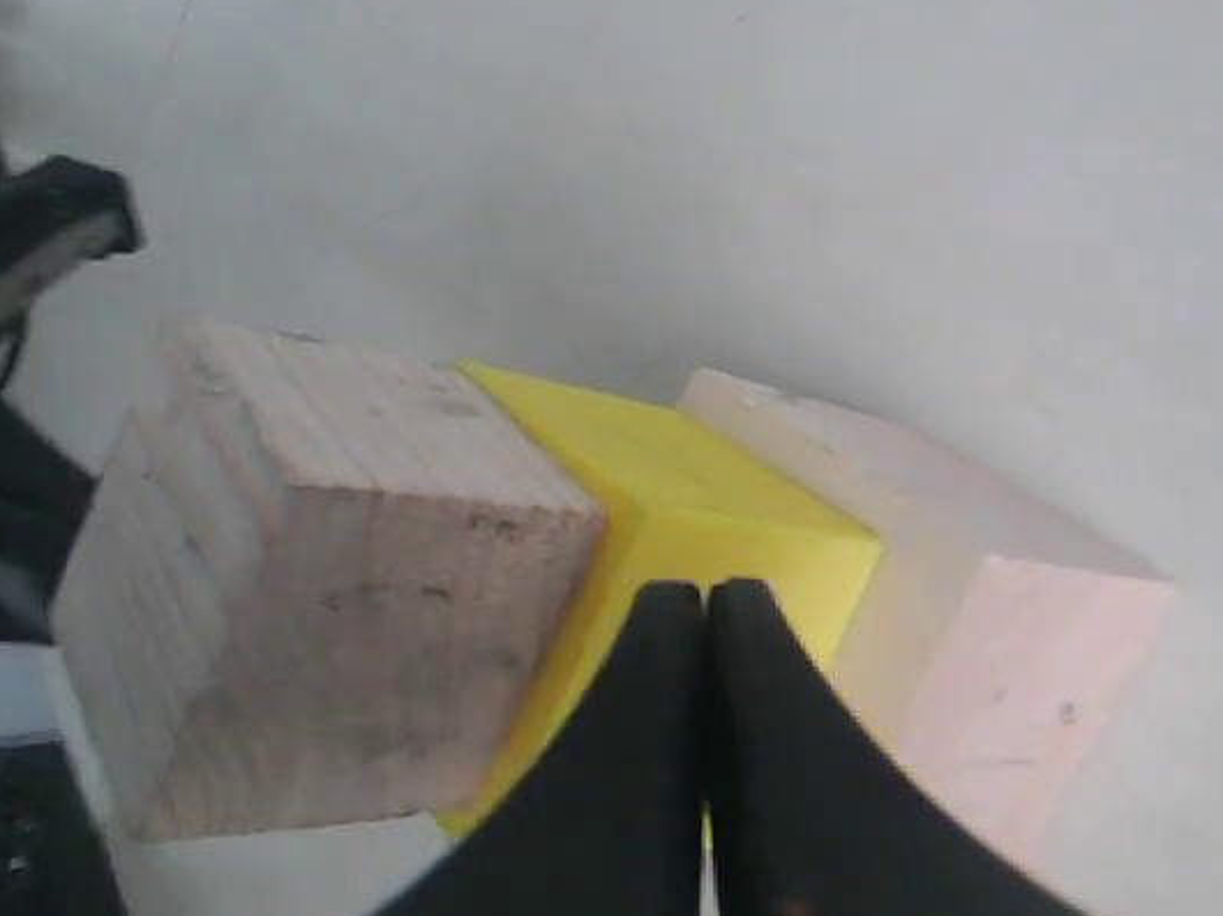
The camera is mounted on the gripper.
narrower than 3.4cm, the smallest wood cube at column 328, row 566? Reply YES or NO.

NO

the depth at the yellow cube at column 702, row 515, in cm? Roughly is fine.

about 17cm

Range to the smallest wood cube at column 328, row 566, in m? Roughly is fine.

about 0.13m

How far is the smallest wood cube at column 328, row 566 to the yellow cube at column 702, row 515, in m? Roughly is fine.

about 0.06m

